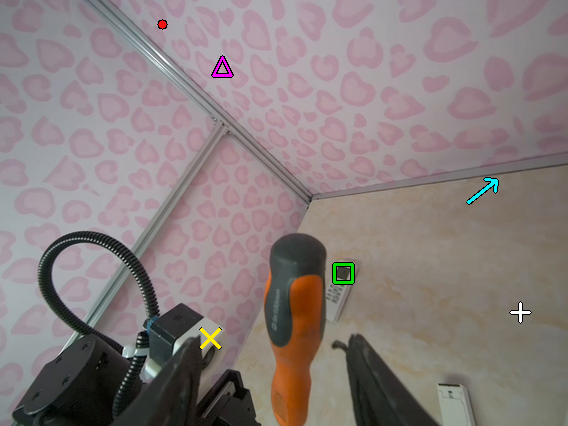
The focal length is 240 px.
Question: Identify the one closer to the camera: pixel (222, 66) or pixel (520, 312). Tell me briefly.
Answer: Looks like pixel (520, 312).

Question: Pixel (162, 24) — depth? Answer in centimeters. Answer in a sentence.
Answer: It's roughly 58.6 centimeters from the lens.

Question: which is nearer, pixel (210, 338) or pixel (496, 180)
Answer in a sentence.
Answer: Pixel (210, 338) is nearer.

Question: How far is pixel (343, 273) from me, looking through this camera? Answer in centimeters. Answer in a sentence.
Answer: I'd say 56.0 centimeters.

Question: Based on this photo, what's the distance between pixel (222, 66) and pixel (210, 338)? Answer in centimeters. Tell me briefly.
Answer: 63.3 centimeters

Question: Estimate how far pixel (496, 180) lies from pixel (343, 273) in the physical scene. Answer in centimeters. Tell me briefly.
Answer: Around 32.2 centimeters.

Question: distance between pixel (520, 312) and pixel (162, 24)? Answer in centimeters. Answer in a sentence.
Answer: I get 87.6 centimeters.

